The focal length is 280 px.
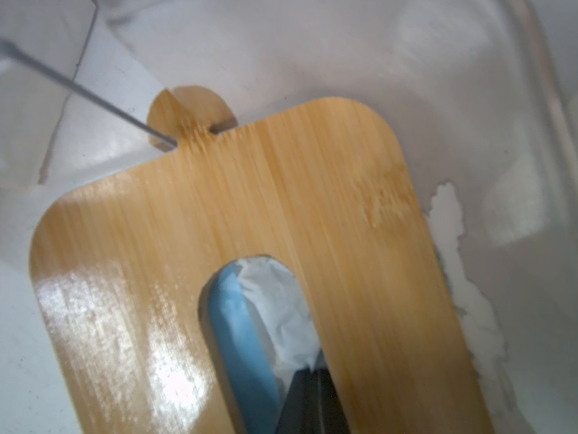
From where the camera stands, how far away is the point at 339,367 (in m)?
0.074

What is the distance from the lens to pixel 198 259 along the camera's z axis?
0.079 metres

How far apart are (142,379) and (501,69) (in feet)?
0.642

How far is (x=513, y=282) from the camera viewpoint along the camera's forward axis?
13.5 cm

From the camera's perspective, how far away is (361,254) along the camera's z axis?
0.246 feet

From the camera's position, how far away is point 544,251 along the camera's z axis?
0.134m

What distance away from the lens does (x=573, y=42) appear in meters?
0.134

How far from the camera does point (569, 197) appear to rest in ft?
0.436

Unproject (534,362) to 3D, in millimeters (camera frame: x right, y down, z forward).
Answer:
(128, 71, 133)

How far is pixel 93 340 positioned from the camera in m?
0.081

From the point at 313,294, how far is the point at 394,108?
108mm

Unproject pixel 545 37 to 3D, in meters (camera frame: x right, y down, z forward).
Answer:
(0.132, -0.086, 0.135)

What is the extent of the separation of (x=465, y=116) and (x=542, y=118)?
40 millimetres

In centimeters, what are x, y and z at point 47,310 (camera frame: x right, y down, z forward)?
(-6.6, 2.4, 8.2)

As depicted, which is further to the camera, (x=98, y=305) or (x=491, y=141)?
(x=491, y=141)

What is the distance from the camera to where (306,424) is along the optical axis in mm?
67

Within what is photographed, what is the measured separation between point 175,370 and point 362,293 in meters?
0.055

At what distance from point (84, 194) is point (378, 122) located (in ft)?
0.273

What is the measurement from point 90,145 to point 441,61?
0.602 feet
